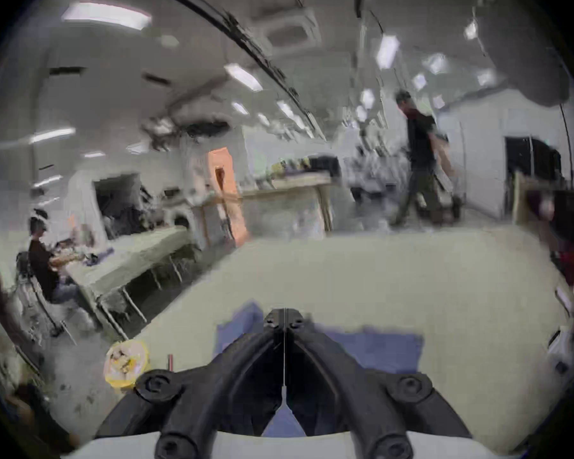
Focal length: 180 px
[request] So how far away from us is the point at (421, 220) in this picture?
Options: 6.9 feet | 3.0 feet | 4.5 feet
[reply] 6.9 feet
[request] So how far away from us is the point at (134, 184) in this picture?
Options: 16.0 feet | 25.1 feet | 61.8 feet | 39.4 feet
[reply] 16.0 feet
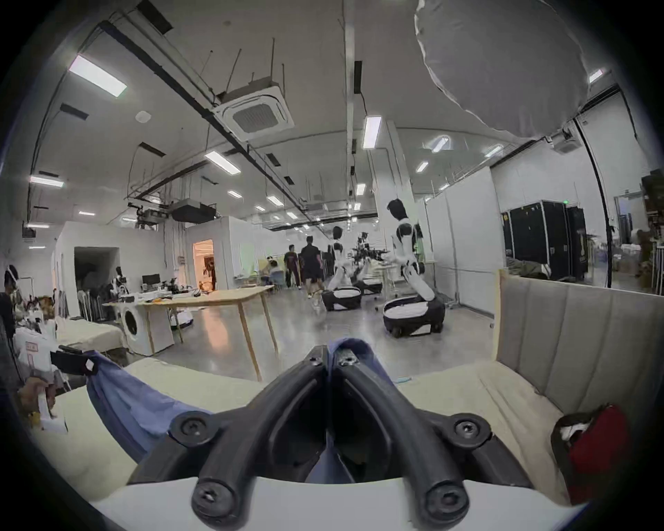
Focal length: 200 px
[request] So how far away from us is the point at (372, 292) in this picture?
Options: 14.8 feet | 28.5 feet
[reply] 14.8 feet
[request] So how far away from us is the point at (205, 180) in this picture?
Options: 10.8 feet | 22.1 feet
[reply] 22.1 feet
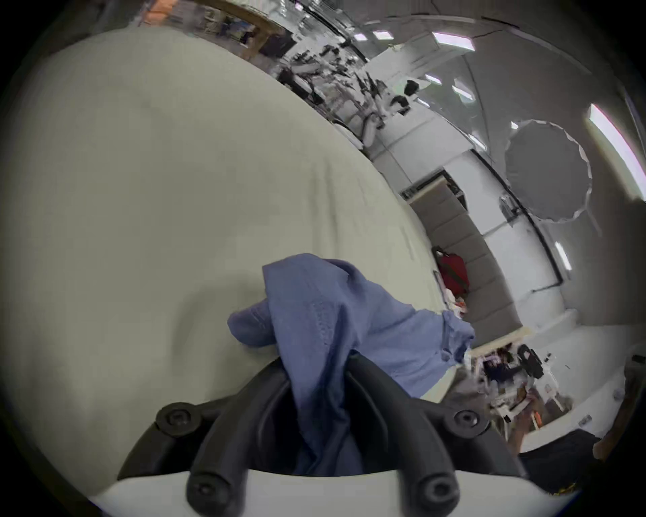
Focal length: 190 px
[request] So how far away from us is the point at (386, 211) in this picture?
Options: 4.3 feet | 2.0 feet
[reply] 2.0 feet
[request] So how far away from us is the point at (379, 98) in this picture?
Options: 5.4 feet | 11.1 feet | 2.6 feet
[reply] 5.4 feet
